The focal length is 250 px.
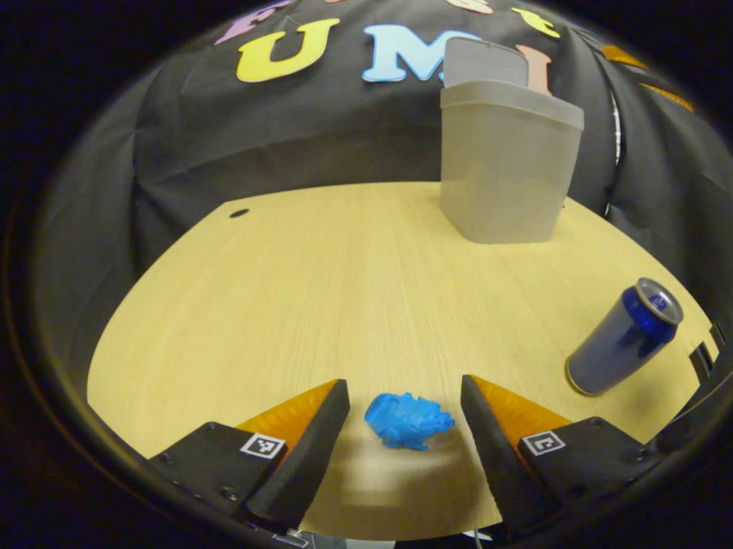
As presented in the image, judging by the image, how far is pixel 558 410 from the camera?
13.4 cm

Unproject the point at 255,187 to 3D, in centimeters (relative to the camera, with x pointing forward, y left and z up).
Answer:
(74.9, 39.8, 34.2)

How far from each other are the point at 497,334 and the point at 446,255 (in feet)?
0.558

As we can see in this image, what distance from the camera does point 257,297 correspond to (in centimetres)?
30.6

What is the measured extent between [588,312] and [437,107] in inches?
28.54

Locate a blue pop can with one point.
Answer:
(623, 336)

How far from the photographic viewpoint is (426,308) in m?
0.266

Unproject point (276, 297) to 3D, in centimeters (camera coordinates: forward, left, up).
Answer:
(30.2, 11.7, -3.3)

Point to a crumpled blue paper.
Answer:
(408, 420)

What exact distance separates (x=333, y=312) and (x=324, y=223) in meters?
0.273

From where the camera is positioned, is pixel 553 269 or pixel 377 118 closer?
pixel 553 269

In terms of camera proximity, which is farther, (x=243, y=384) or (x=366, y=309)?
(x=366, y=309)

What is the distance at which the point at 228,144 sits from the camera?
62.0cm

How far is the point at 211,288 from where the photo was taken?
1.089 feet

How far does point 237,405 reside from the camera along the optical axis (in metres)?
0.176

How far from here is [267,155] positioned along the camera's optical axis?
673mm

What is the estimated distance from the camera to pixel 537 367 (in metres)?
0.179

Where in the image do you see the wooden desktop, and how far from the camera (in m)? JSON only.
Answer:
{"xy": [340, 290], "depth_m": 0.305}

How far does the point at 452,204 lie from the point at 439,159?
37.9cm

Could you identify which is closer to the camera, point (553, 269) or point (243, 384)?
point (243, 384)

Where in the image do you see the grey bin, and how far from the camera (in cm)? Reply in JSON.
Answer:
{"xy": [504, 164], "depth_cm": 27.5}
